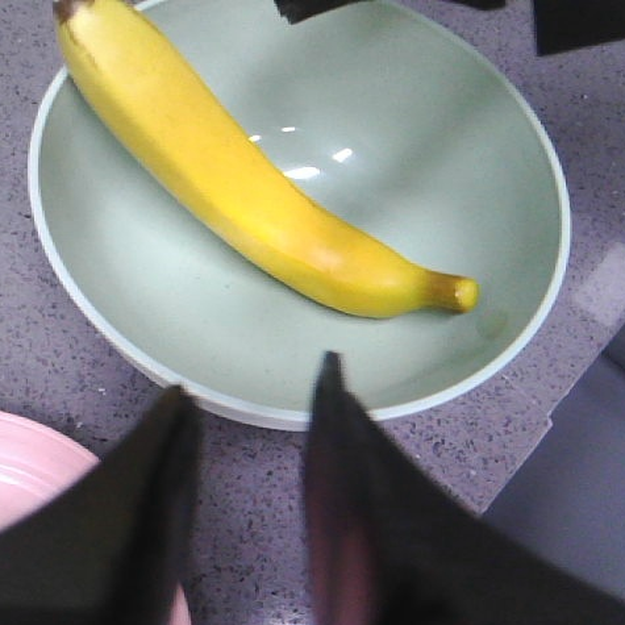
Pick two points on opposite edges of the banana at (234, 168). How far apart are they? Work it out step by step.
Actual size: about 17.0 cm
Edge pixels: (56, 25), (410, 309)
Size in the image = sqrt((410 - 56)^2 + (309 - 25)^2) = 454 px
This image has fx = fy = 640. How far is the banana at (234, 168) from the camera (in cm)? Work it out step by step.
Distance from the camera = focal length * actual size / size in the image = 640 * 17.0 / 454 = 24.0 cm
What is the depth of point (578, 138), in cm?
39.4
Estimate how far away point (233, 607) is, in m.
0.25
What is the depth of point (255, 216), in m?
0.26
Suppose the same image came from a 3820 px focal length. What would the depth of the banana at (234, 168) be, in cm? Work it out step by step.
Distance from the camera = focal length * actual size / size in the image = 3820 * 17.0 / 454 = 143.0 cm
